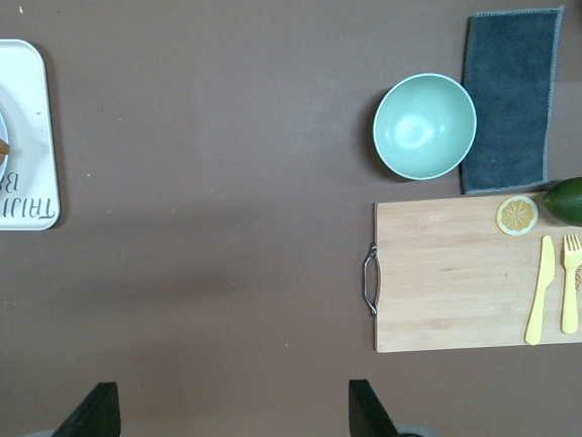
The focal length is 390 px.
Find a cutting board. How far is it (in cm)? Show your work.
Pixel: (461, 273)
Endpoints: (378, 276), (562, 268)
Size in the image = √((562 - 378)² + (276 - 268)²) = 184 px
Real size ≈ 27.4 cm
Distance from the camera = focal length × real size / size in the image = 390 × 27.4 / 184 = 58.1 cm
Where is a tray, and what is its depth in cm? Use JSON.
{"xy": [31, 130], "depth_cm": 56.5}
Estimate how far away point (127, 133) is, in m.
0.562
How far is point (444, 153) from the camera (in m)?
0.530
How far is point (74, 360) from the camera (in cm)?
63.9
